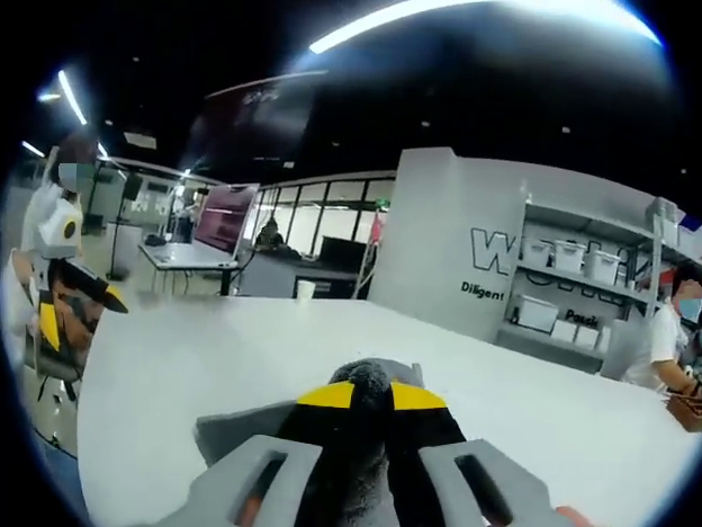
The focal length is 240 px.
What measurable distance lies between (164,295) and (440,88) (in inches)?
106.79

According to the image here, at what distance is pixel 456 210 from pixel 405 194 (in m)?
0.700

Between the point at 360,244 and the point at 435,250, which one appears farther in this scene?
the point at 360,244

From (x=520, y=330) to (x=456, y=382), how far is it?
1.687 meters

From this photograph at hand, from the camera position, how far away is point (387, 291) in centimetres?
296.9

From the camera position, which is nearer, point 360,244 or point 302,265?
point 302,265

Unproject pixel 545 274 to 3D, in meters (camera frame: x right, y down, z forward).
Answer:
(2.060, 0.090, 1.916)

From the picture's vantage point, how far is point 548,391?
41.7 cm

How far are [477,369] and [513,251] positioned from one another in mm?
2210

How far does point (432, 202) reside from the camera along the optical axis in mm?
2778

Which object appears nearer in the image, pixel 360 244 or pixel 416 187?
pixel 416 187

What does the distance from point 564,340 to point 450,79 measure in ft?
8.669

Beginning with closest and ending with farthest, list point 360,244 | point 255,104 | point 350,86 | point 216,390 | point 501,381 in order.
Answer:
1. point 216,390
2. point 501,381
3. point 255,104
4. point 350,86
5. point 360,244

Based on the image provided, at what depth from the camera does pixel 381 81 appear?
1966 mm

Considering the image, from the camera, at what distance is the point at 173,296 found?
0.578m

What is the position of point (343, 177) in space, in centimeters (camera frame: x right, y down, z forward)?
(-15.7, -170.8, 451.1)

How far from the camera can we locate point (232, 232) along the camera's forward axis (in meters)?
0.665

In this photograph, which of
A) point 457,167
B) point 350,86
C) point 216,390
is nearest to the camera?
point 216,390

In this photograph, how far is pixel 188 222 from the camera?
12.880ft

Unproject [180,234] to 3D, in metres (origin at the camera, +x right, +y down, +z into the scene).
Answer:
(-3.515, -0.626, 3.959)

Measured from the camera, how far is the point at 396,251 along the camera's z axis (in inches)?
116.83

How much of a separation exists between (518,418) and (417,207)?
110.49 inches

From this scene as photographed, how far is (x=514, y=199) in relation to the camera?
221.6 cm
